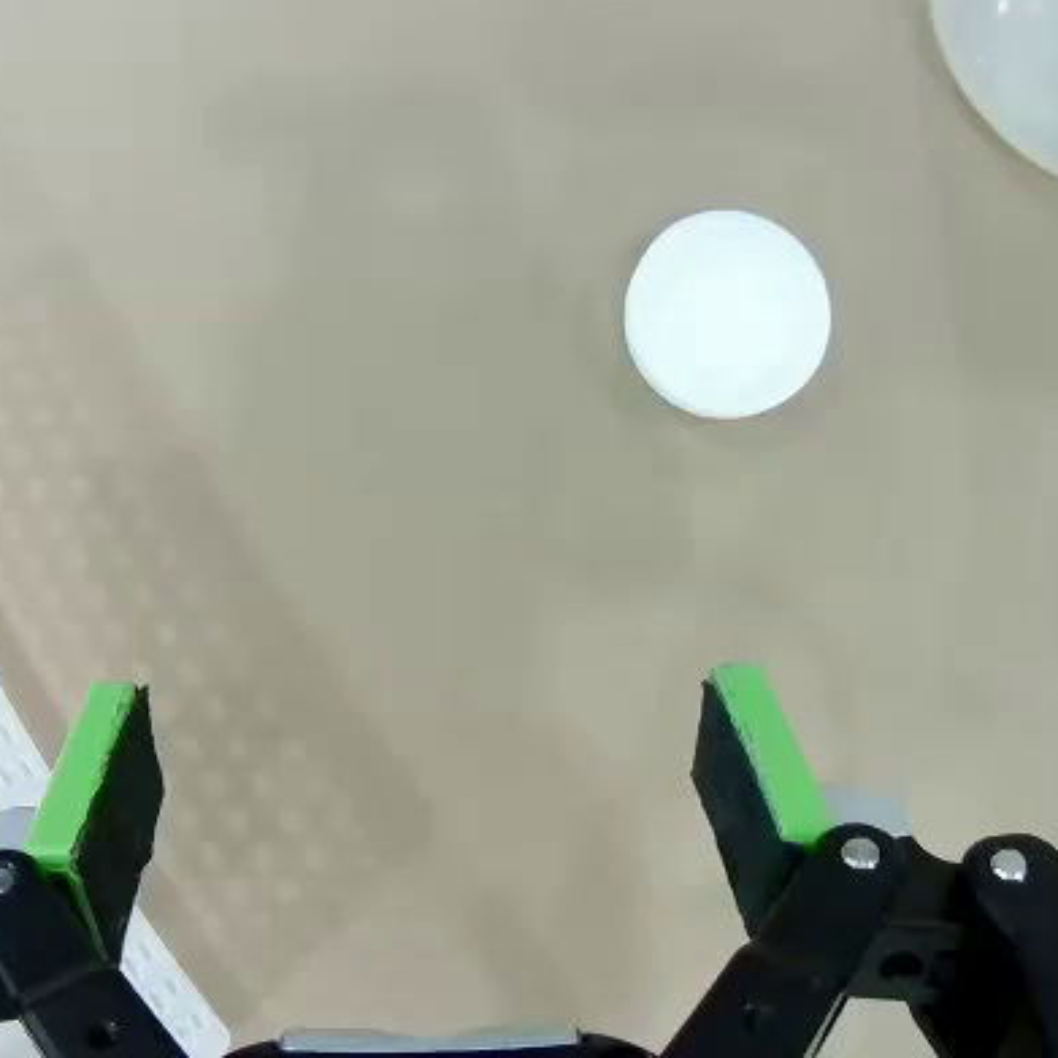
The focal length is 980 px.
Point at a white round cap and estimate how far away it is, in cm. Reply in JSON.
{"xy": [726, 312], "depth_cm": 23.9}
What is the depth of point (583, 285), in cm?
25.4
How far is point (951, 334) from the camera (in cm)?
24.2
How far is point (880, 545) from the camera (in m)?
0.238
